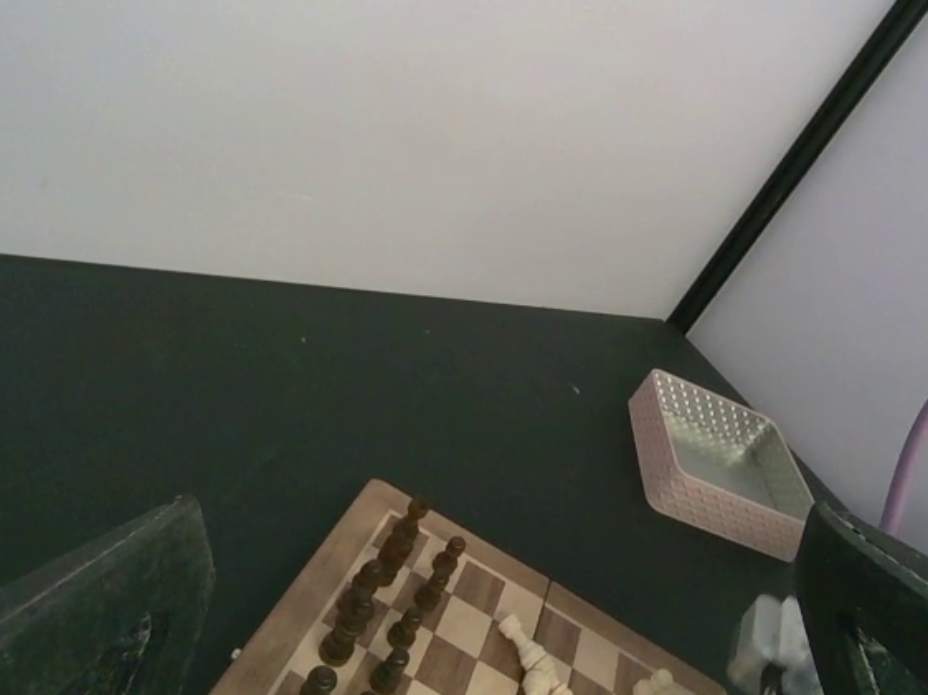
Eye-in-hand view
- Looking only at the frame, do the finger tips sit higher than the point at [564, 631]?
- yes
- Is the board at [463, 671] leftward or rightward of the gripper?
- left
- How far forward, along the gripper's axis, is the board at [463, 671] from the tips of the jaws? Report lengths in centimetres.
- around 17.3 centimetres
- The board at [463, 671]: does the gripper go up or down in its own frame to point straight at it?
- down
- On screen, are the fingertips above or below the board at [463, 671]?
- above
